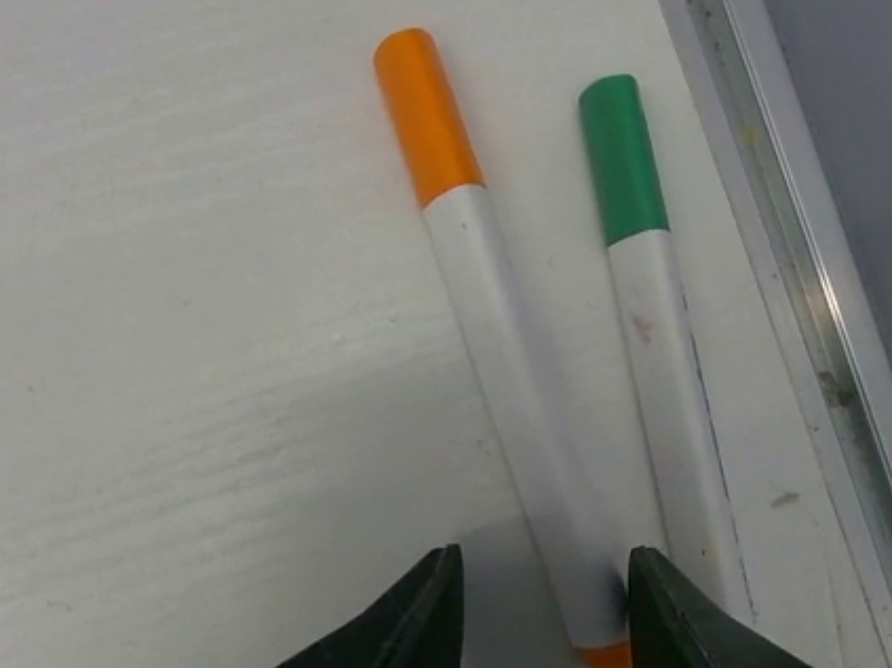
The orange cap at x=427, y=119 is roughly 1.2 centimetres across.
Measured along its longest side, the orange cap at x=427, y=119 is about 3.0 centimetres.
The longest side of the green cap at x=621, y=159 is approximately 3.0 centimetres.
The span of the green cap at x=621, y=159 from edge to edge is 1.2 centimetres.
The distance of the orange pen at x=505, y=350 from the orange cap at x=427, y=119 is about 4.4 centimetres.
